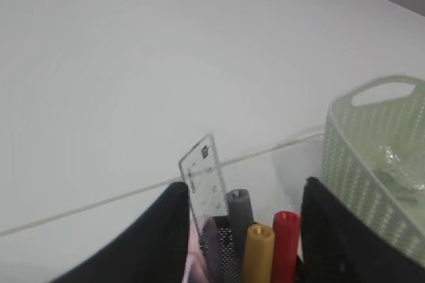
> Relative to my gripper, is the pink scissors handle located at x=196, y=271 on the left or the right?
left
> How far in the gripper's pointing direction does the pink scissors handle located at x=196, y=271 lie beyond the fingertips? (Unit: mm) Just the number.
24
